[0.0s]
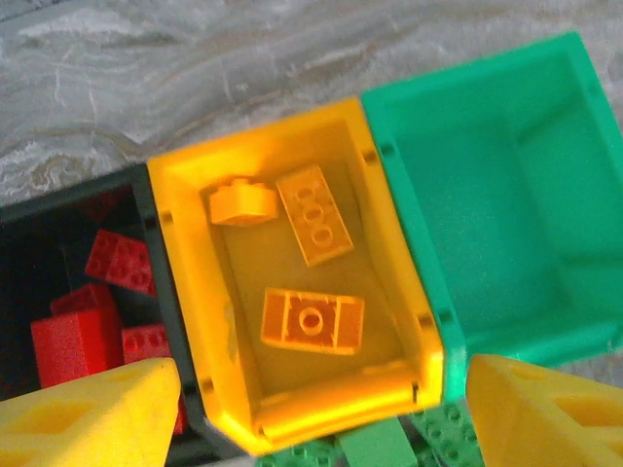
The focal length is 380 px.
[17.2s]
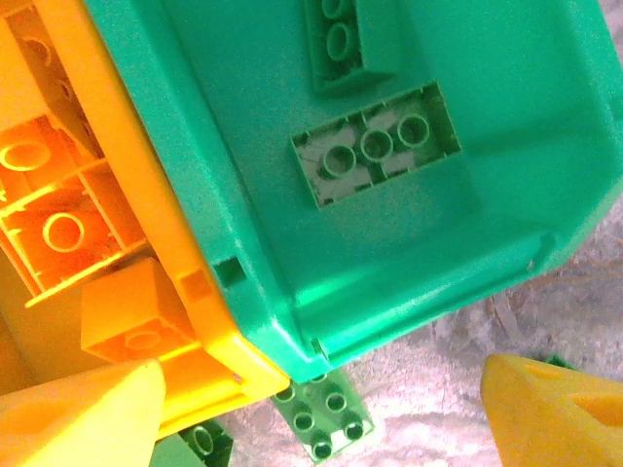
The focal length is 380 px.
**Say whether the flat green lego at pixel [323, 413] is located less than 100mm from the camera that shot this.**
No

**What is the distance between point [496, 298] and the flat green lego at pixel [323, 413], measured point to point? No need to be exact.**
It's about 100mm.

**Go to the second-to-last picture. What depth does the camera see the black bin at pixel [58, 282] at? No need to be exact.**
Close to 270mm.

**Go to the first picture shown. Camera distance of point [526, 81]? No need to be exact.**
Approximately 218mm.

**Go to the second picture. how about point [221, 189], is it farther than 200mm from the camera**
No

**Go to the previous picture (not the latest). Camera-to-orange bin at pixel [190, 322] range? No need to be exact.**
Somewhere near 195mm.

